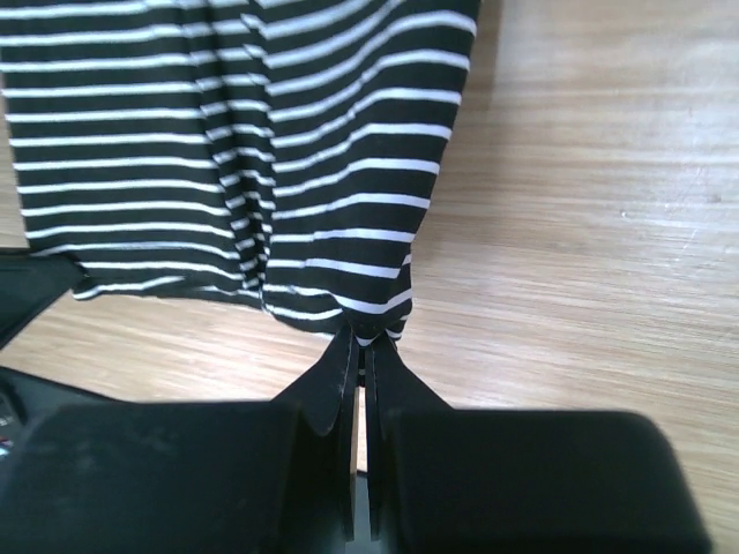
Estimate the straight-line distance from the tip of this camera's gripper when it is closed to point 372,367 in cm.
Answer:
4.9

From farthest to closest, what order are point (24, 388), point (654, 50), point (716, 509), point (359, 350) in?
point (24, 388) > point (716, 509) > point (654, 50) > point (359, 350)

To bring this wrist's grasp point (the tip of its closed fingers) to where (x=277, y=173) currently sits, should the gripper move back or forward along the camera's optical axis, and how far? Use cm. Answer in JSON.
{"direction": "forward", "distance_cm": 2.8}

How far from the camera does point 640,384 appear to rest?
0.597 feet

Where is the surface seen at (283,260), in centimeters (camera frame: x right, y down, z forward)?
(-3.6, -0.7, 18.3)

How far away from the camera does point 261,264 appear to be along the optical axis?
0.205 metres

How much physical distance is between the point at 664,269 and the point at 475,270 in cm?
6.7

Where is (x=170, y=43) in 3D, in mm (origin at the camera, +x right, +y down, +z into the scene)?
(-77, -89, 171)

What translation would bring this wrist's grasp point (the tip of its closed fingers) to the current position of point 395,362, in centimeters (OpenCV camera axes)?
(0.8, 0.2, -4.6)

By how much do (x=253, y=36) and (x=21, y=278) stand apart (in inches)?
5.76

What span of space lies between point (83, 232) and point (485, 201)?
18.1 cm

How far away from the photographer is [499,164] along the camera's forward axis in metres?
0.165

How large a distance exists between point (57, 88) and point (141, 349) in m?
0.170

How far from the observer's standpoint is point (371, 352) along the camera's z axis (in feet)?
0.364

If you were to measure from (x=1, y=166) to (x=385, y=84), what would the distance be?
26.5cm

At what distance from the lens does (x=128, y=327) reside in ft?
0.965

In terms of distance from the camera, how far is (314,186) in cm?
17.0

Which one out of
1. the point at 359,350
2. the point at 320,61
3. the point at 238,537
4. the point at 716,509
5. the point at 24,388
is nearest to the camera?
the point at 238,537

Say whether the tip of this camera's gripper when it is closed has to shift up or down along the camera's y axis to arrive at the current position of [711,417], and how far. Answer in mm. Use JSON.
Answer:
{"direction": "down", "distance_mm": 38}

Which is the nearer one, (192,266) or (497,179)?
(497,179)

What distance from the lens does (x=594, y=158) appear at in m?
0.152

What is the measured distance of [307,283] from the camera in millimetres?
170

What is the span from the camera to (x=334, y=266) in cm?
15.0

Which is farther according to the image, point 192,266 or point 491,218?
point 192,266

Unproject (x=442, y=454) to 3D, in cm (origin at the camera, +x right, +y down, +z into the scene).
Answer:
(0.5, 1.3, 3.2)

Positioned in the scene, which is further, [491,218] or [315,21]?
[491,218]

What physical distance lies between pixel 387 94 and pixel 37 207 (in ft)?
0.569
